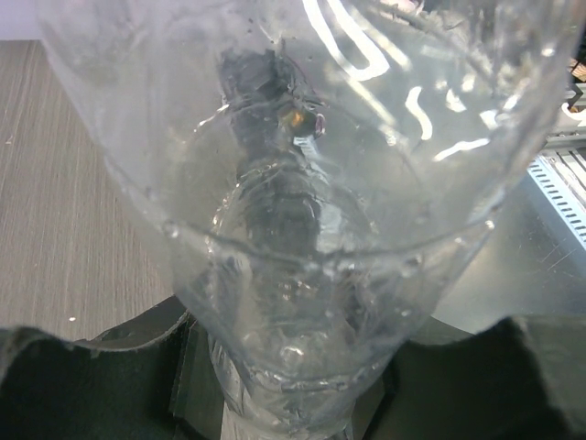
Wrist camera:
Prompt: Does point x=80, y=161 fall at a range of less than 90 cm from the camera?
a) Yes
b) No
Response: a

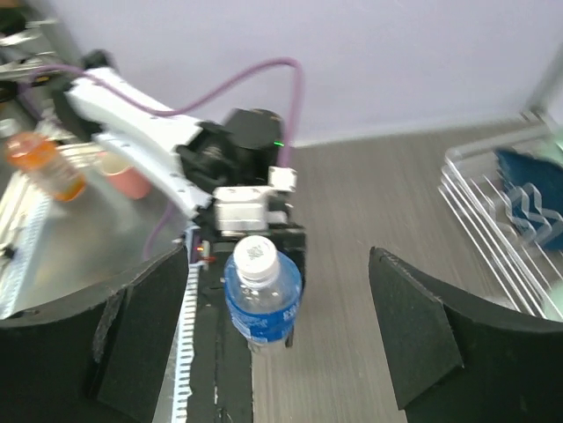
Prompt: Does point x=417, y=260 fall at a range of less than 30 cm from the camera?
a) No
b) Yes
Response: a

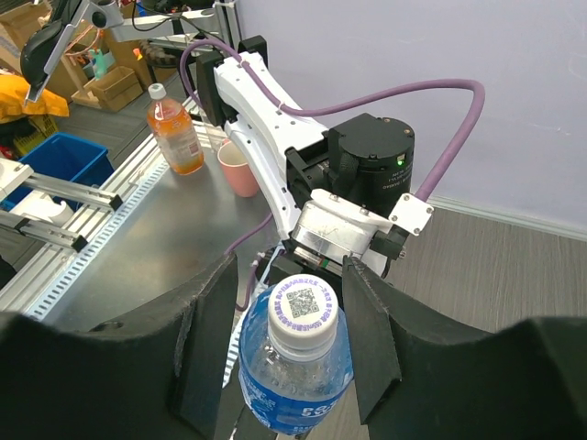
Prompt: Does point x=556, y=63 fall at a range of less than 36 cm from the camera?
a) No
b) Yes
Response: a

